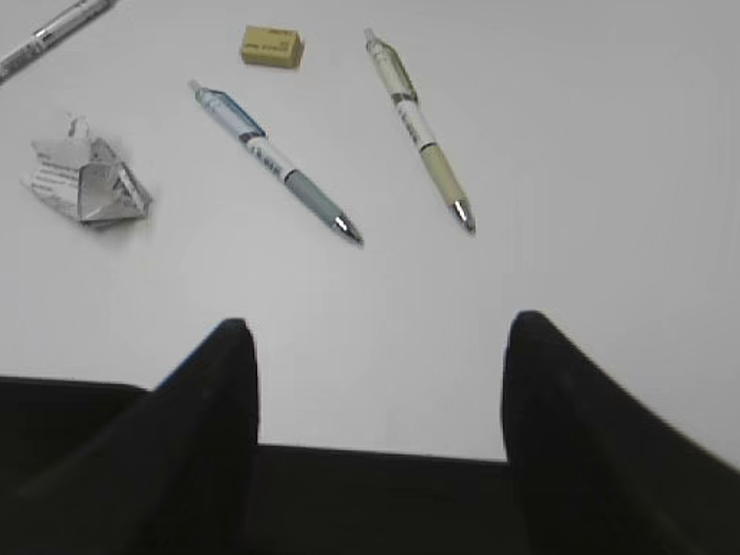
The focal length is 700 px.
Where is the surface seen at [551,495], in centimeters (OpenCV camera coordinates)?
(2.5, 3.0, 9.9)

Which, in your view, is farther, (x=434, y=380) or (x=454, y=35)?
(x=454, y=35)

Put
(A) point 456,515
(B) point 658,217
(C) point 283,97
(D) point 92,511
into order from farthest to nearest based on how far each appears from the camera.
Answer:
(C) point 283,97 > (B) point 658,217 > (A) point 456,515 > (D) point 92,511

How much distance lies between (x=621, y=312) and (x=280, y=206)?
0.18 m

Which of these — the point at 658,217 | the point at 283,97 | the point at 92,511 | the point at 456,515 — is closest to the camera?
the point at 92,511

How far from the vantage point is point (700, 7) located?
0.41 m

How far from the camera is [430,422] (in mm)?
335

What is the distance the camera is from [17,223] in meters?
0.39

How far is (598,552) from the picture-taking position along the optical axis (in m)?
0.08

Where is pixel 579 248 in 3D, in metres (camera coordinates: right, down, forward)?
(0.107, -0.015, 0.359)

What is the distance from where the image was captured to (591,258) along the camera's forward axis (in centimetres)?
35.6

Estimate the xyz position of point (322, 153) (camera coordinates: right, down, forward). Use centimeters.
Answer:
(-2.7, -7.0, 39.3)

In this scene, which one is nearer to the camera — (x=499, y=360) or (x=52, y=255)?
(x=499, y=360)

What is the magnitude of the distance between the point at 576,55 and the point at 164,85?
0.24 metres

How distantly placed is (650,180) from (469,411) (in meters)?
0.16

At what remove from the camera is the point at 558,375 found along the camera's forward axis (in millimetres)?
96

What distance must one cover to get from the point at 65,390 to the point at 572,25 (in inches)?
13.64

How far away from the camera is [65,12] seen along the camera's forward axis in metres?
0.44

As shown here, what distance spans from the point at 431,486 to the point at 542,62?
0.24 m

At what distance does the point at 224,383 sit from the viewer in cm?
10.1

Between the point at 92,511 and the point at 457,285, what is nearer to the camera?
the point at 92,511

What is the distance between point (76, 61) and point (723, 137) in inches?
14.96

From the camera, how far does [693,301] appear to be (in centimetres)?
34.4
